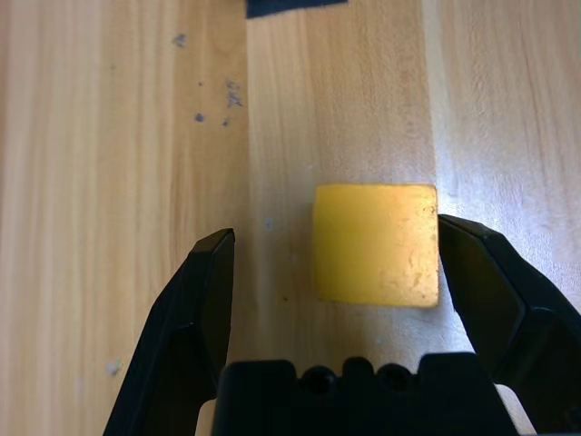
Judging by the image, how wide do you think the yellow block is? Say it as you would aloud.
four centimetres

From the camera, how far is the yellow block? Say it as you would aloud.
eleven centimetres

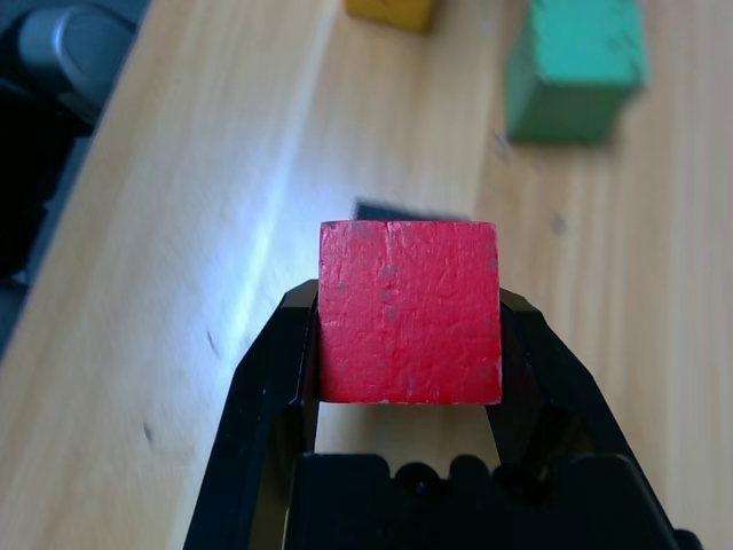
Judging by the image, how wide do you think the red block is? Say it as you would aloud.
four centimetres

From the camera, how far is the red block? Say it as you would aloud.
ten centimetres

